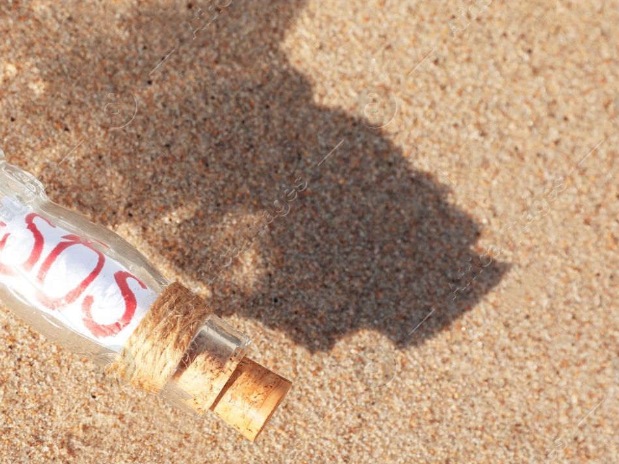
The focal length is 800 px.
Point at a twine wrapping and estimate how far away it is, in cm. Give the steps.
Location: (161, 339)
Endpoints: (129, 383), (194, 294)
Apparent size = √((194 - 129)² + (383 - 294)²) = 110 px
True size ≈ 3.4 cm
Distance = focal length · true size / apparent size = 800 · 3.4 / 110 = 24.7 cm
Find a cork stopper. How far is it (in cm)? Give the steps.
Location: (250, 398)
Endpoints: (232, 425), (268, 370)
Apparent size = √((268 - 232)² + (425 - 370)²) = 66 px
True size ≈ 2.2 cm
Distance = focal length · true size / apparent size = 800 · 2.2 / 66 = 26.7 cm
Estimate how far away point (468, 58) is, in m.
0.367
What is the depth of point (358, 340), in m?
0.344
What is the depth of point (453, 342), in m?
0.351
